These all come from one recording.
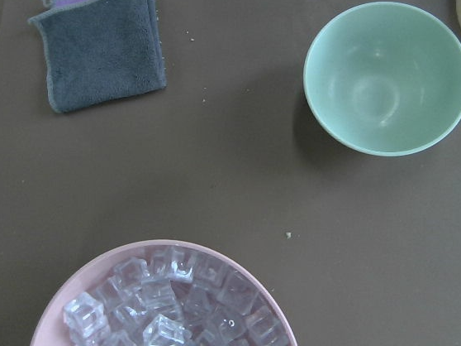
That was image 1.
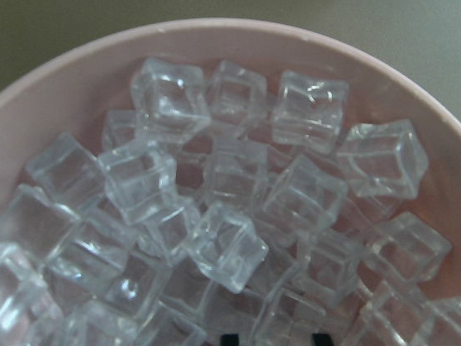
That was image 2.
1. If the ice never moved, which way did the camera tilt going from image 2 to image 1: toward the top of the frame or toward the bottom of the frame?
toward the top of the frame
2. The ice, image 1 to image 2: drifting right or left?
right
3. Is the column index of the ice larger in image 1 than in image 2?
no
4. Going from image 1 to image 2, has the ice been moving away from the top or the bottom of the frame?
the bottom
